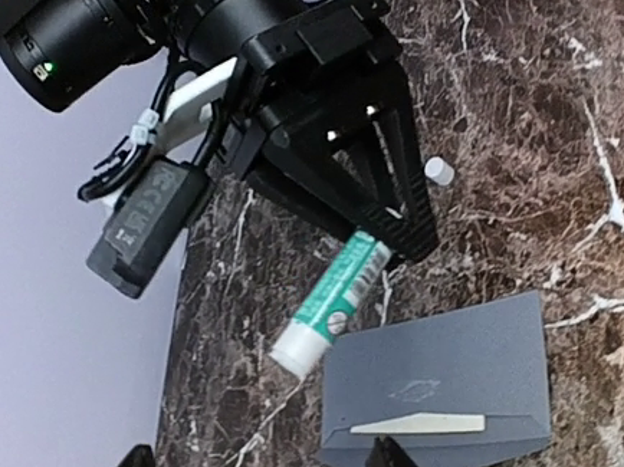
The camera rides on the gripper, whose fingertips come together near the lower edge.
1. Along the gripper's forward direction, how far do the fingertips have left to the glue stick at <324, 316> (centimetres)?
8.6 centimetres
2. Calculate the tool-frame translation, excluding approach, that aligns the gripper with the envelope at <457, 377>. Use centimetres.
Right by 15.7 centimetres and down by 17.9 centimetres
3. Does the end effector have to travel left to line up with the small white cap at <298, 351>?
No
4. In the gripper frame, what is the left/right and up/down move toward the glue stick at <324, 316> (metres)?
Right by 0.024 metres and down by 0.025 metres
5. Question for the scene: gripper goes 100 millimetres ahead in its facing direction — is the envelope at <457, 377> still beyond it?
Yes
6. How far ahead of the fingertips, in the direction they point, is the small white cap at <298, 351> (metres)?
0.077 metres
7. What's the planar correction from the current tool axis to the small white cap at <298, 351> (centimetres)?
Right by 1.4 centimetres and down by 3.5 centimetres
